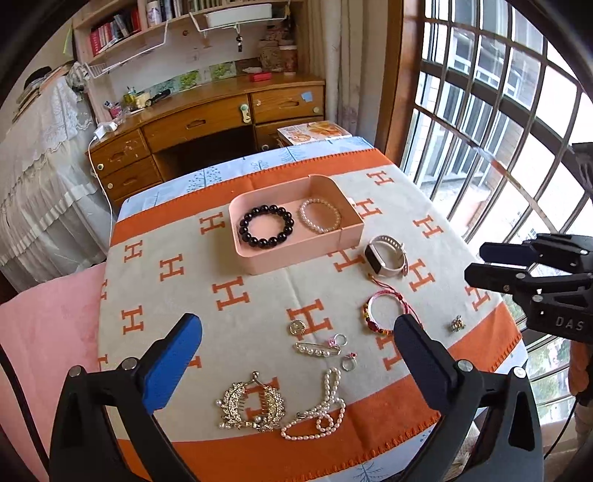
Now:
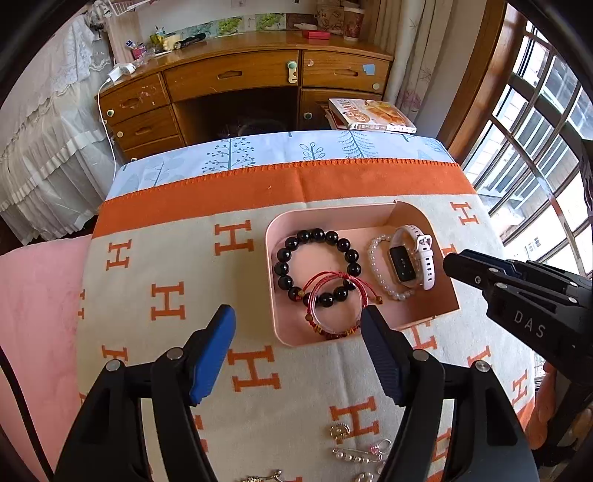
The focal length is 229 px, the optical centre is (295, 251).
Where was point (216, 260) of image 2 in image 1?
[202, 237]
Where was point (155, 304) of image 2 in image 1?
[163, 271]
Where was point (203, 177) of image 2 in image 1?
[188, 194]
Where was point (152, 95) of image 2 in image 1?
[135, 148]
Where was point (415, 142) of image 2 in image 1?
[338, 142]
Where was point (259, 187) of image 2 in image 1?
[226, 193]
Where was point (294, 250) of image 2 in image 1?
[250, 220]
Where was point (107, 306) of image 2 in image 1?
[126, 284]
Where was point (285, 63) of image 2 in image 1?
[239, 107]
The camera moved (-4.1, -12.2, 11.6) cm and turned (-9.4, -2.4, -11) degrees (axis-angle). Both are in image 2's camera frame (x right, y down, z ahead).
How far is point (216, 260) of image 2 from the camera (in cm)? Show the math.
Match in image 1: (202, 237)
Lens distortion: small
With the camera's turn undone = (202, 237) rotated by (9.4, 2.4, 11) degrees = (218, 182)
Shift in y = 182 - 260 = -78 px
Pixels from centre = 182 - 251 = -69 px
Depth = (focal length · move down - pixels from centre · move ahead) / shift = (229 · (-12.2) - (-69) · 11.6) / (-78) = (-2793.8 - (-800.4)) / (-78) = -1993.4 / (-78) = 25.6 cm
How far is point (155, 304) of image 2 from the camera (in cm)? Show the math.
Match in image 1: (163, 271)
Lens distortion: too large to triangulate
Depth ≈ 21.9 cm
